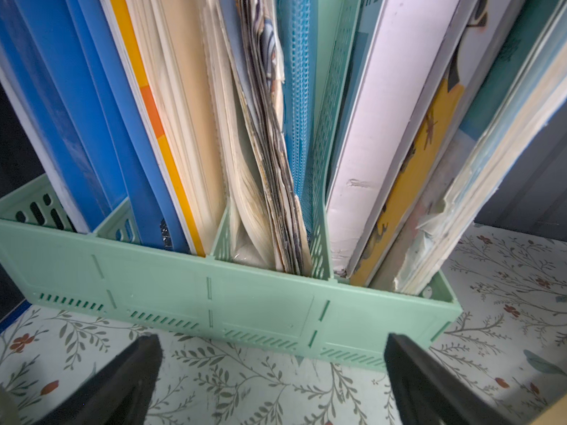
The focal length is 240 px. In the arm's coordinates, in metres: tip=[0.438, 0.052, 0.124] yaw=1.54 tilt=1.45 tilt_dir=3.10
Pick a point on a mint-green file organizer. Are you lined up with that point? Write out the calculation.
Mint-green file organizer: at (224, 305)
Spot straight below the gripper: below the image
Gap right in the image ≈ -0.027 m
Gap up in the image ≈ 0.057 m
Image right, in the arm's axes = (cos(yaw), sin(yaw)) = (cos(1.54), sin(1.54)) = (0.031, 1.000)
Image up, in the arm's axes = (-sin(yaw), cos(yaw)) = (-1.000, 0.031)
Move = gap right × image right + gap up × image up = -0.027 × (0.031, 1.000) + 0.057 × (-1.000, 0.031) = (-0.058, -0.025) m
Target = tip + move = (0.438, 0.052) + (-0.058, -0.025) = (0.380, 0.027) m
Distance to move = √((-0.058)² + (-0.025)²) = 0.063 m
Lined up (within 0.02 m)? 0.063 ≥ 0.02, so no
